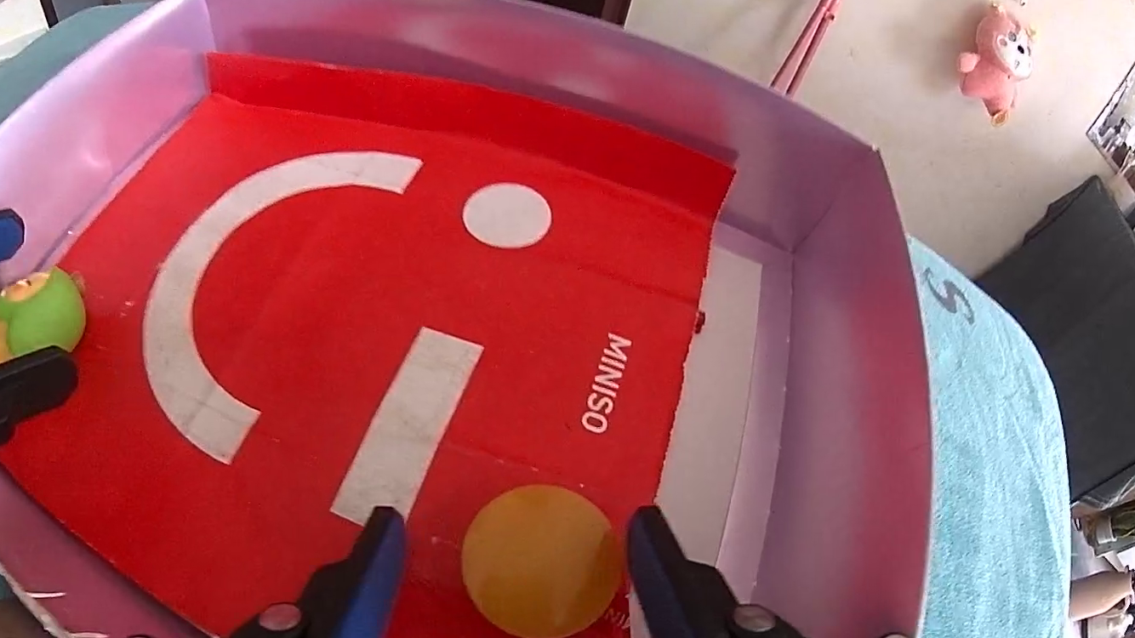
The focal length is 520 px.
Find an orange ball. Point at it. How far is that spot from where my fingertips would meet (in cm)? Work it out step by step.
Where the fingertips would meet: pixel (518, 530), depth ≈ 12.9 cm
Orange ball: pixel (543, 561), depth ≈ 11.7 cm
Forward = object depth - fingertip depth = 11.7 - 12.9 = -1.2 cm
Right of the fingertips ≈ 0.6 cm
Down from the fingertips ≈ 0.4 cm
Distance = √(forward² + right² + down²) = √((-1.2)² + 0.6² + 0.4²) = 1.4 cm
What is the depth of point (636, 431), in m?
0.15
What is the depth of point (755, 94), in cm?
14.9
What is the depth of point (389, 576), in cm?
10.3
